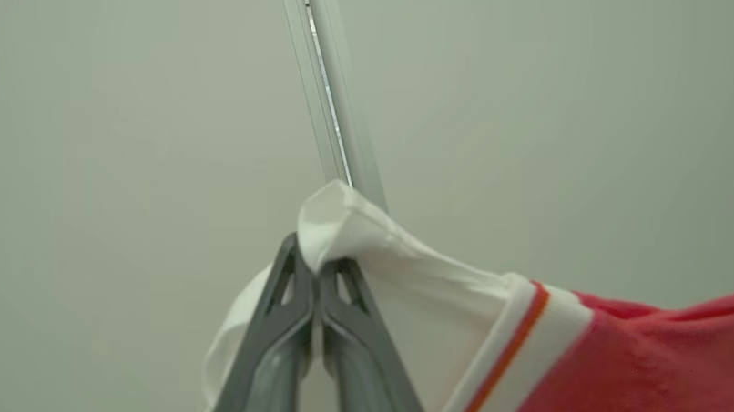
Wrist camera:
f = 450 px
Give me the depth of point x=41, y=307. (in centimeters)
44.7 cm
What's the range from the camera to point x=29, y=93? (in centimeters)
47.0 cm
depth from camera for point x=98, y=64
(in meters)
0.500 m
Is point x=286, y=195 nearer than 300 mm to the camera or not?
no
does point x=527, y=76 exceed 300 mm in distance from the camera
yes
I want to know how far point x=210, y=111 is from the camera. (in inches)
21.2 in
